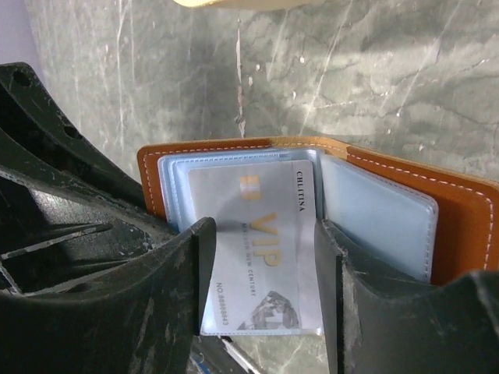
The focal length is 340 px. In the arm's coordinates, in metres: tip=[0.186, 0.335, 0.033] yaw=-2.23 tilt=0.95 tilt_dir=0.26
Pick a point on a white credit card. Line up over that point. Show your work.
White credit card: at (256, 198)
Spot straight below the gripper: (264, 227)
Offset right in the picture ≈ 0.001 m
Offset up in the picture ≈ 0.016 m
Picture right, in the arm's axes = (cos(yaw), sin(yaw)) = (cos(-2.23), sin(-2.23)) = (-0.612, -0.790)
Picture up, in the arm's axes = (-sin(yaw), cos(yaw)) = (0.790, -0.612)
Move = offset right * picture right + offset up * picture up = 0.001 * (-0.612, -0.790) + 0.016 * (0.790, -0.612) = (0.012, -0.011) m
Goal = tip + move = (0.186, 0.335) + (0.012, -0.011) = (0.198, 0.324) m
Length of the move = sqrt(0.012^2 + (-0.011)^2) = 0.016 m
Lined up before the move (within 0.02 m)? 0.016 < 0.02, so yes
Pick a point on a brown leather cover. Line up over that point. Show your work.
Brown leather cover: at (474, 202)
Spot straight below the gripper: (264, 227)
Offset right in the picture ≈ 0.076 m
Offset up in the picture ≈ 0.034 m
Picture right, in the arm's axes = (cos(yaw), sin(yaw)) = (cos(-2.23), sin(-2.23)) = (-0.612, -0.790)
Picture up, in the arm's axes = (-sin(yaw), cos(yaw)) = (0.790, -0.612)
Move = offset right * picture right + offset up * picture up = 0.076 * (-0.612, -0.790) + 0.034 * (0.790, -0.612) = (-0.020, -0.081) m
Goal = tip + move = (0.186, 0.335) + (-0.020, -0.081) = (0.166, 0.254) m
Length of the move = sqrt((-0.020)^2 + (-0.081)^2) = 0.083 m
Lined up before the move (within 0.02 m)? 0.083 >= 0.02, so no
